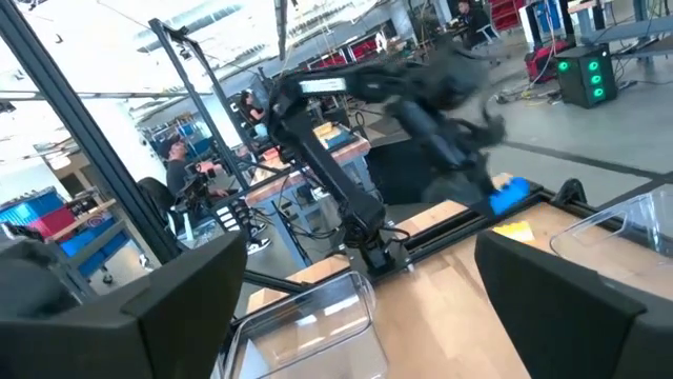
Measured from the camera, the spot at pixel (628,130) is 2.5 m away.
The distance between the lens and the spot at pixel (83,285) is 3.3 m.
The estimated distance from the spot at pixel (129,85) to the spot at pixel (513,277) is 5.2 m.
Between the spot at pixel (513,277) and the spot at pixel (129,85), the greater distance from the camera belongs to the spot at pixel (129,85).
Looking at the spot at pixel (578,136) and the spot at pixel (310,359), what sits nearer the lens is the spot at pixel (310,359).
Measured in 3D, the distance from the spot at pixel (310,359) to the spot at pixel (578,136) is 3.1 m.
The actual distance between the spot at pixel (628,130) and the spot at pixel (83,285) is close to 4.9 m.
